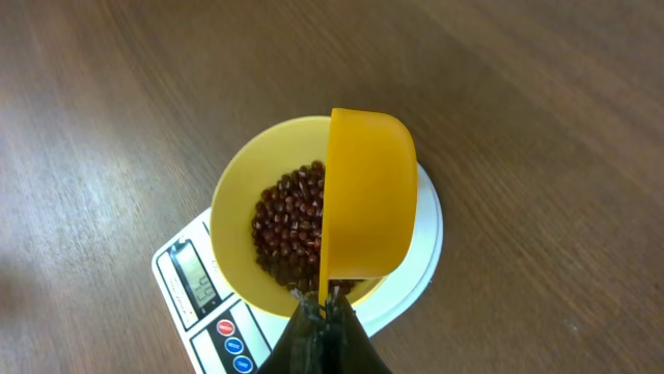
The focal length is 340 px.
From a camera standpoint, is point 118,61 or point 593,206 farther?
point 118,61

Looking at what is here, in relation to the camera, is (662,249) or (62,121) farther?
(62,121)

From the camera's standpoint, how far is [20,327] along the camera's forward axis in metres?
0.308

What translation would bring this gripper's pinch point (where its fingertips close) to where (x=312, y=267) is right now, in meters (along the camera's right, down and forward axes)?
(-0.010, 0.017, 0.122)

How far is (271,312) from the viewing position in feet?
0.585

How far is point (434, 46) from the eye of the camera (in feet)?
1.022

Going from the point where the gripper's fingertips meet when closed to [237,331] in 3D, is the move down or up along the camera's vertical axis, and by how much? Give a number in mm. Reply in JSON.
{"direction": "down", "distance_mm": 70}

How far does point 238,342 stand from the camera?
0.788ft

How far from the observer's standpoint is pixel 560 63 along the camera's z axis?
0.279 meters

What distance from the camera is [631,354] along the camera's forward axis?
20.6 centimetres

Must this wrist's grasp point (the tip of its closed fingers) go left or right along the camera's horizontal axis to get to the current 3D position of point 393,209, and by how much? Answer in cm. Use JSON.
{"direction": "right", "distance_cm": 2.2}

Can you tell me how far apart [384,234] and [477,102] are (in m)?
0.220

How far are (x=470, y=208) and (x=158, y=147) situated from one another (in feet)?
0.987

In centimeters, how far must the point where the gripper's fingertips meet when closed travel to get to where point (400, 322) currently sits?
16.6

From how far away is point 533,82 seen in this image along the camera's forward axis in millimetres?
278

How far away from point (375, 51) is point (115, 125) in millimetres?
289

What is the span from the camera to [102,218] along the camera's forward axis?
1.079ft

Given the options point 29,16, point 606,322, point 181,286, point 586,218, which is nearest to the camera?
point 606,322

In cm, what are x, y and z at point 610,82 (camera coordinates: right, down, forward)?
(22.4, -8.3, 26.5)

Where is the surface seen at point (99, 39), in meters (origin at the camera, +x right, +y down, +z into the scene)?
(-0.292, -0.186, 0.423)

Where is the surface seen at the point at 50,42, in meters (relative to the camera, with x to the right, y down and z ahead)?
(-0.372, -0.193, 0.445)

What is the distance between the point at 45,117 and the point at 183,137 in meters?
0.201

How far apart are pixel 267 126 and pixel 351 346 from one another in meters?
0.280

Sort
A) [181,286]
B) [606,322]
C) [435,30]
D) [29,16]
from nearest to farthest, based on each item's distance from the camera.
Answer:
[606,322] → [181,286] → [435,30] → [29,16]

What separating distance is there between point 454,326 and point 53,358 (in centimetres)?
33.6

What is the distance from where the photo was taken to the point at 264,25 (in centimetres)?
36.8

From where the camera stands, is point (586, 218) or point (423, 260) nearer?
point (423, 260)
